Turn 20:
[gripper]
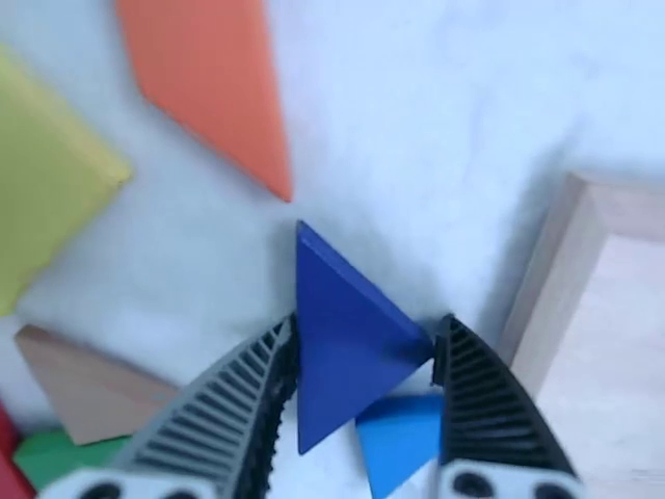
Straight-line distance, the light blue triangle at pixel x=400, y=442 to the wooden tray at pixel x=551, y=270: 2 inches.
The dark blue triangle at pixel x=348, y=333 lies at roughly 4 inches from the camera.
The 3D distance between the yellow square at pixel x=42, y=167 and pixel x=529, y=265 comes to 4 inches.
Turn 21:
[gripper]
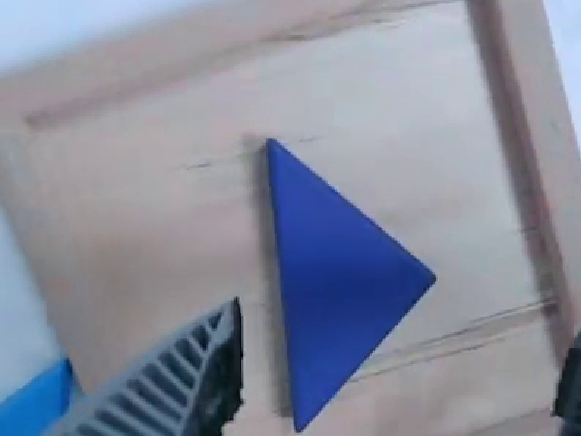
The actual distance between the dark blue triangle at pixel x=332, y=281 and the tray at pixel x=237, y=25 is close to 2 inches.
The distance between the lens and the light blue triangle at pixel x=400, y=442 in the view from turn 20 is 5 inches.
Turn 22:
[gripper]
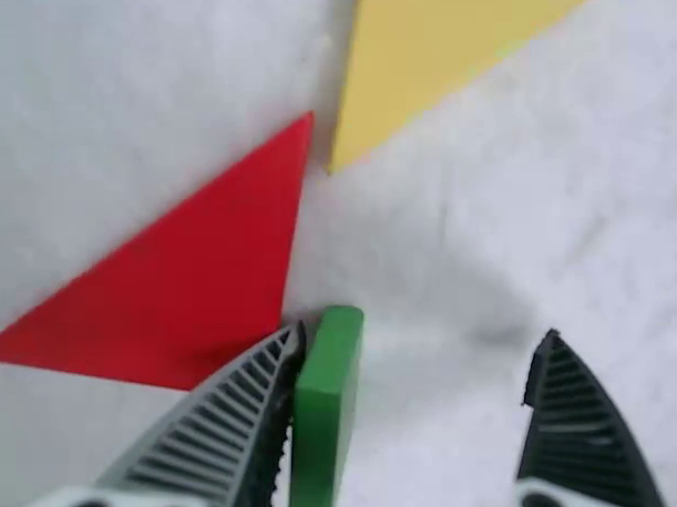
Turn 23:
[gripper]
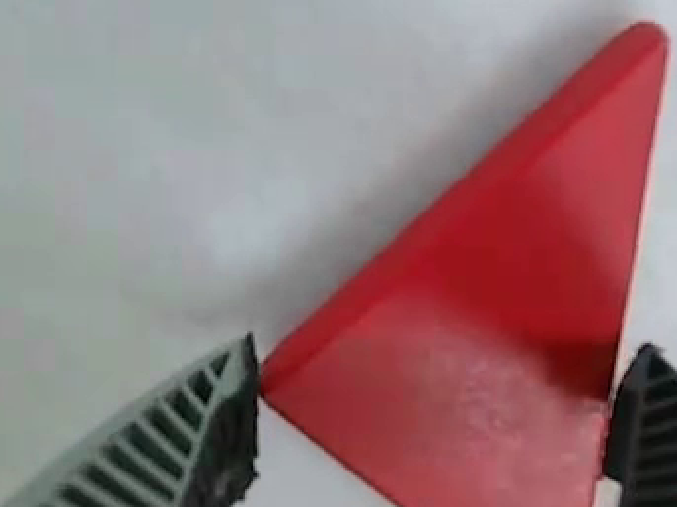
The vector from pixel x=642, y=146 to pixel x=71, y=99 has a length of 3 inches.
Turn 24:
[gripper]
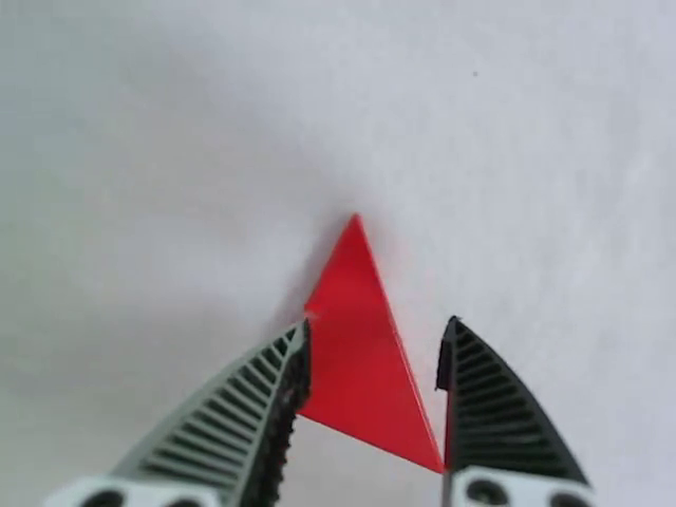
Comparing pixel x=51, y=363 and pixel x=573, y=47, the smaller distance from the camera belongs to pixel x=573, y=47.
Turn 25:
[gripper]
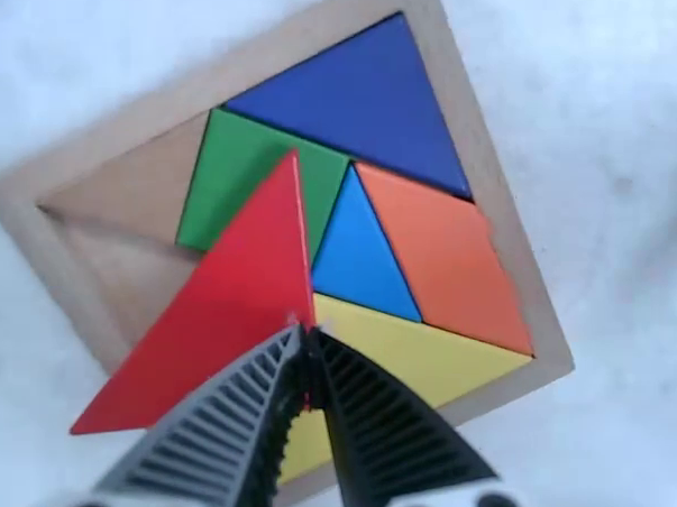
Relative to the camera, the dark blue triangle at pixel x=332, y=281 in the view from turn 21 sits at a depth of 6 inches.
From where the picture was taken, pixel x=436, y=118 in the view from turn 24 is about 5 inches away.
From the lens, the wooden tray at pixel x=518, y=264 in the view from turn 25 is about 6 inches away.
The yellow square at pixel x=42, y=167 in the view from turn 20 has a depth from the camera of 4 inches.
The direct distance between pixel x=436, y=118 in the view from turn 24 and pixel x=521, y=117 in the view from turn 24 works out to 1 inch.
